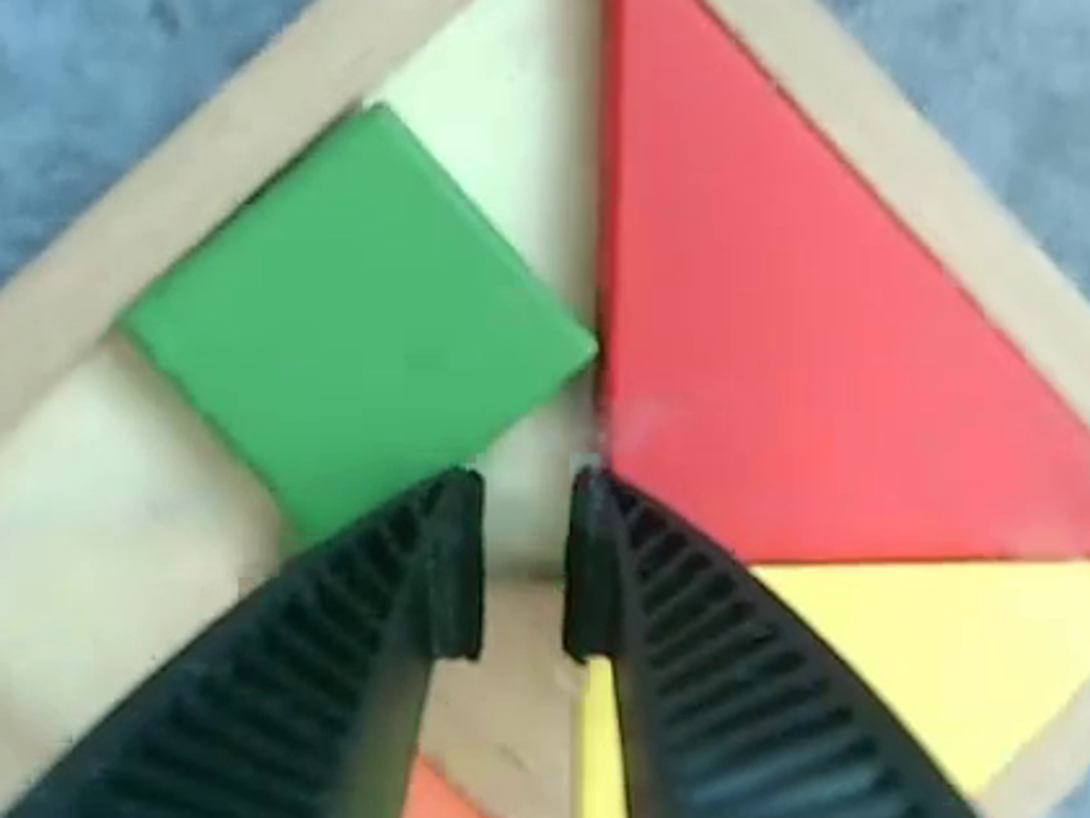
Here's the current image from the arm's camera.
Where in the image do you see a red triangle, and how far from the camera (in inches)? Answer unknown if you can't see it.
<814, 317>, 5.0 inches

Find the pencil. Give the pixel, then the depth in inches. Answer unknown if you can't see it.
unknown

Grasp planning: width of the green square at <361, 317>? Report lengths in inches. Reply in plain English. Answer unknown if you can't see it.
A gripper closing on the green square at <361, 317> needs an opening of about 1.4 inches.

